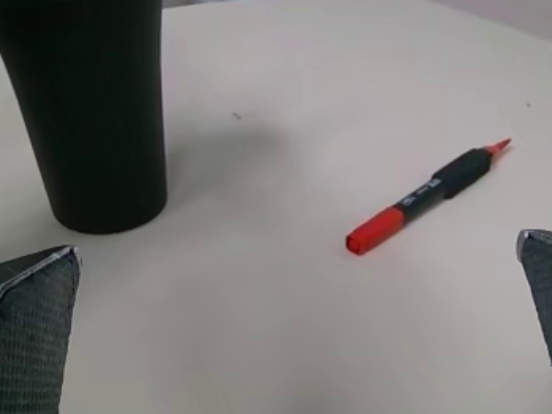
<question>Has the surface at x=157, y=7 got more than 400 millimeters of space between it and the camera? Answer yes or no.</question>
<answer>no</answer>
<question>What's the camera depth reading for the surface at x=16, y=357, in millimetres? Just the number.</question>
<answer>72</answer>
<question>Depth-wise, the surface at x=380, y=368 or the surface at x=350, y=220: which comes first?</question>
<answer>surface at x=380, y=368</answer>
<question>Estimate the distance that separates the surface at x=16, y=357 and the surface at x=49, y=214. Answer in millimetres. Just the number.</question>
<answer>257</answer>
